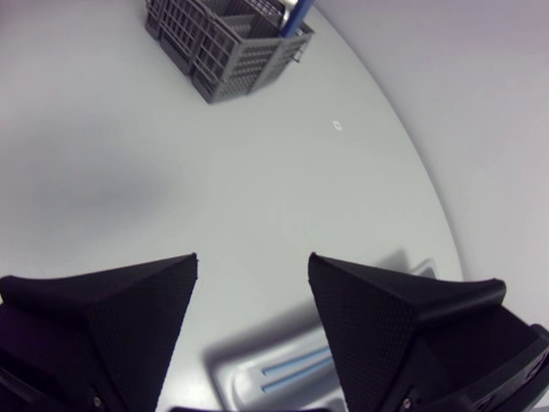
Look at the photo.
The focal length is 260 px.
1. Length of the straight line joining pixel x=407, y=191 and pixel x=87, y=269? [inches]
Approx. 21 in.
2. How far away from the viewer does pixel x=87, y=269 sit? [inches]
Approx. 8 in.
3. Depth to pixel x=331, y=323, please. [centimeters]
Approx. 9 cm.
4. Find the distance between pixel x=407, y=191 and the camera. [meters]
Approx. 0.49 m.
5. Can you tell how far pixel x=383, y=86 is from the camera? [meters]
Approx. 0.60 m.
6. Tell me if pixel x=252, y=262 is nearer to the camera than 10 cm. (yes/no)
No.
